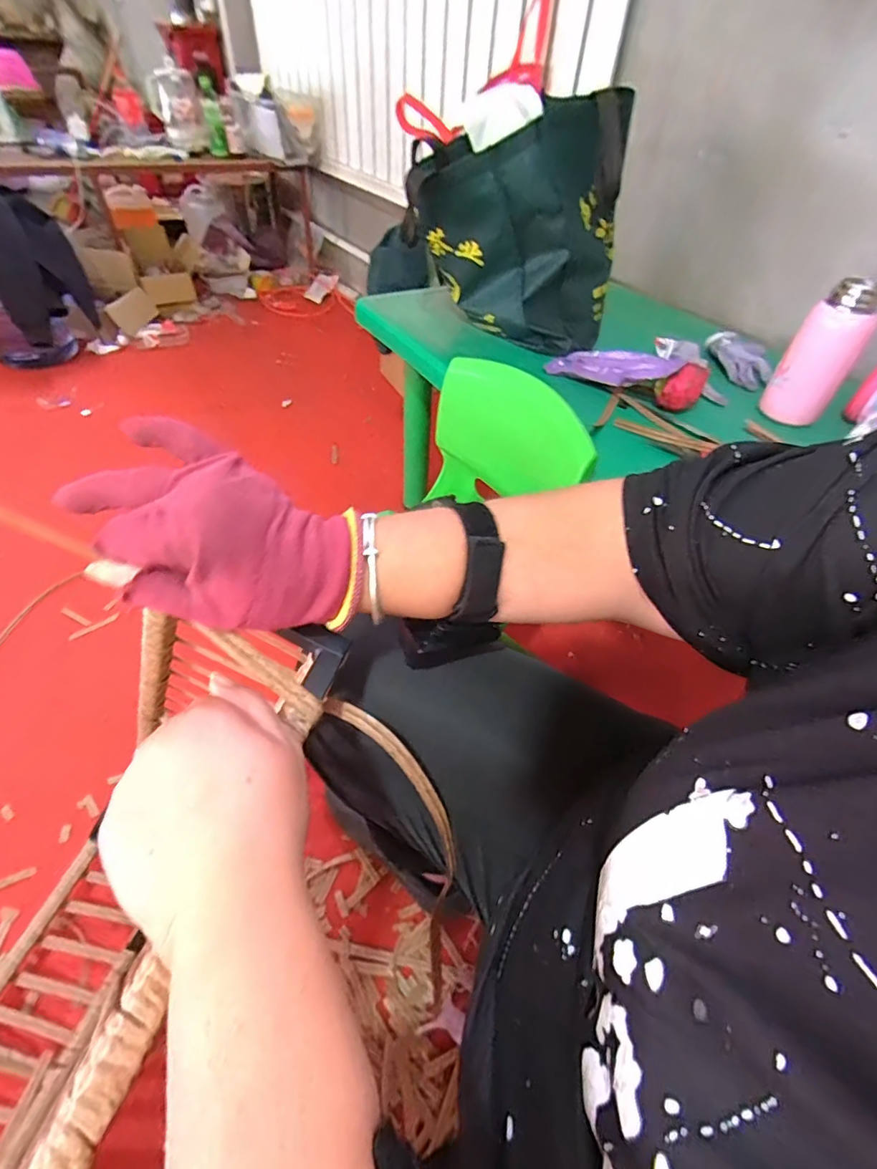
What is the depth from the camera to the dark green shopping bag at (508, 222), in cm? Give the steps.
Opposite edges: (544, 96), (544, 354)
True size across the line of sight ~ 38.3 cm
Apparent size = 354 - 96 = 258 px
Focal length ~ 490 px
Depth = focal length * true size / apparent size = 490 * 38.3 / 258 = 72.7 cm
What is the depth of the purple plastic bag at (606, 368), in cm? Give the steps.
Opposite edges: (544, 367), (682, 367)
True size across the line of sight ~ 19.7 cm
Apparent size = 682 - 544 = 138 px
Depth = focal length * true size / apparent size = 490 * 19.7 / 138 = 69.9 cm
